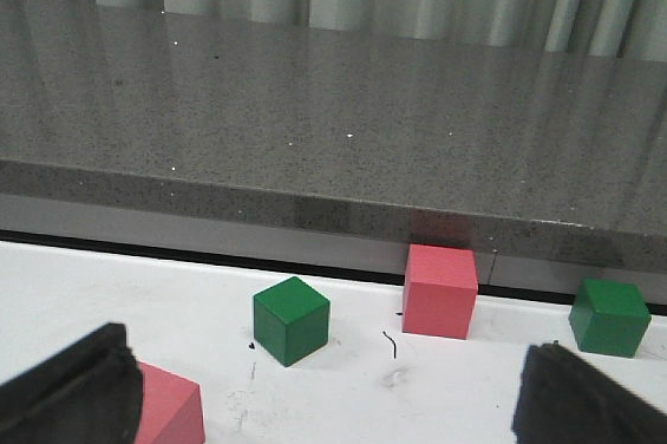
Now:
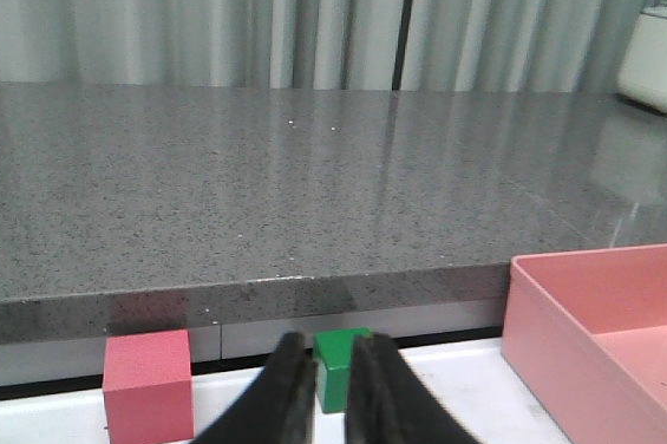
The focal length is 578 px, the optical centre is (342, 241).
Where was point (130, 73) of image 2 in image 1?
[417, 28]
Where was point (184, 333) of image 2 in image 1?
[470, 253]
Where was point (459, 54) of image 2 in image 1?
out of view
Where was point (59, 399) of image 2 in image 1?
[362, 285]
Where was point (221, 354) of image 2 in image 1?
[489, 280]
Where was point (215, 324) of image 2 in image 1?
[493, 252]
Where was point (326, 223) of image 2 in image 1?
[605, 183]
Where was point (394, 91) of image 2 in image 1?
out of view
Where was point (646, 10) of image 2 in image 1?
out of view
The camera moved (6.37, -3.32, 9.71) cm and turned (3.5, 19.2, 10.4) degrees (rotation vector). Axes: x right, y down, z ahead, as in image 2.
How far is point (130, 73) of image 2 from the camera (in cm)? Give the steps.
Same point in image 1: (417, 28)
Lens distortion: small
Corrected for the turn = (417, 28) rotated by (-3.5, -19.2, -10.4) degrees = (185, 71)
Disparity in x = 185 - 130 = 55 px
Pixels from centre = 185 - 342 = -157 px
Depth = (focal length × move right - pixels from centre × move ahead) / disparity = (578 × 6.37 - (-157) × 9.71) / 55 = (3681.86 - (-1524.47)) / 55 = 5206.33 / 55 = 94.7 cm
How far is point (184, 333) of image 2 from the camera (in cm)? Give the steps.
Same point in image 1: (470, 253)
Lens distortion: small
Corrected for the turn = (470, 253) rotated by (-3.5, -19.2, -10.4) degrees = (278, 283)
Disparity in x = 278 - 184 = 94 px
Pixels from centre = 278 - 342 = -64 px
Depth = (focal length × move right - pixels from centre × move ahead) / disparity = (578 × 6.37 - (-64) × 9.71) / 94 = (3681.86 - (-621.44)) / 94 = 4303.3 / 94 = 45.8 cm
